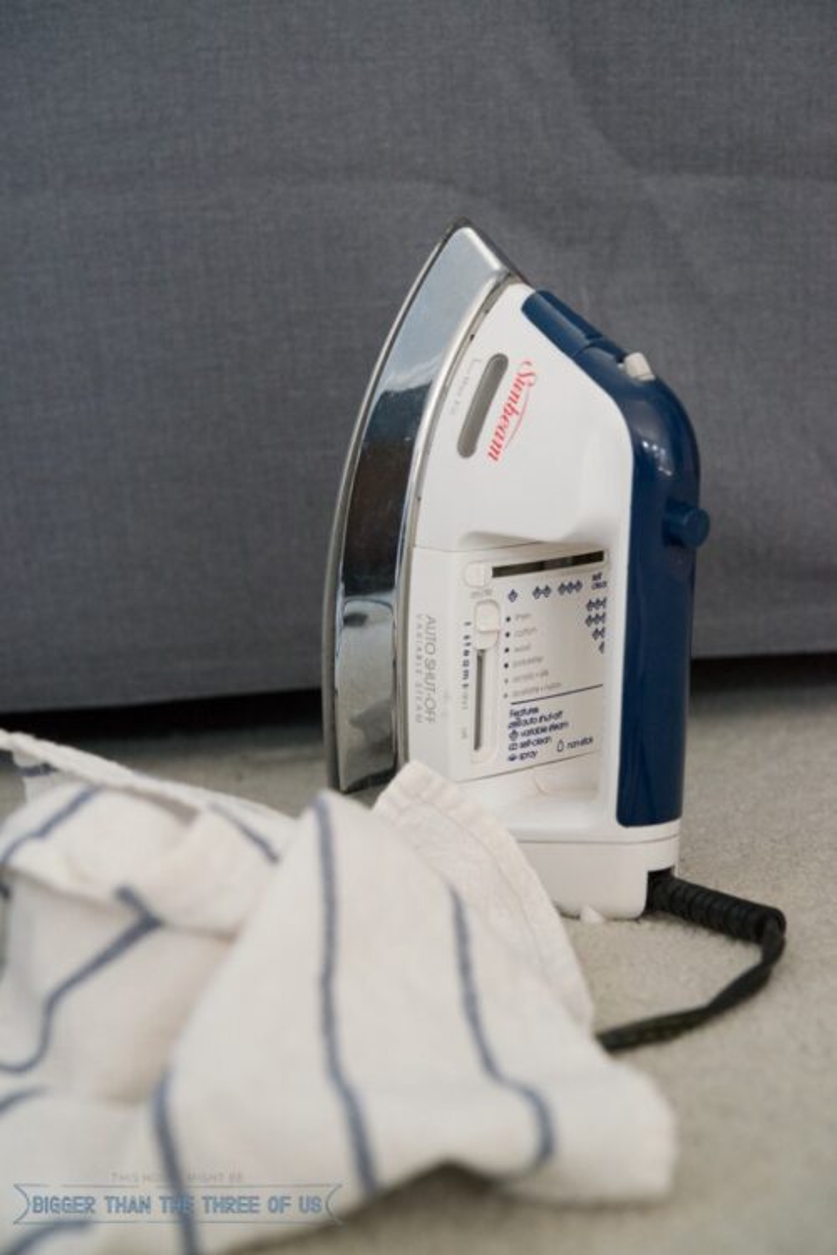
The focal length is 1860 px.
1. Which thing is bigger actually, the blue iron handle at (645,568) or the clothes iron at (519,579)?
the clothes iron
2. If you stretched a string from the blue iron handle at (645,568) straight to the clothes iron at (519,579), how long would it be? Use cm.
5.6 centimetres
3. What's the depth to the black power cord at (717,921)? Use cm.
73.1 centimetres
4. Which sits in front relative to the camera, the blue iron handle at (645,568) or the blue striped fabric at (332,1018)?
the blue striped fabric
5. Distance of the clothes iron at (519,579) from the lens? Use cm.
76.0 centimetres
